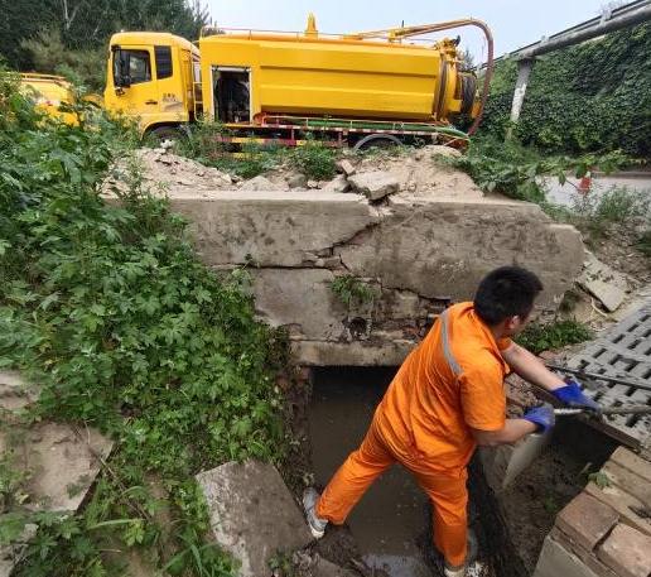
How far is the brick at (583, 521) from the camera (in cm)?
171.0
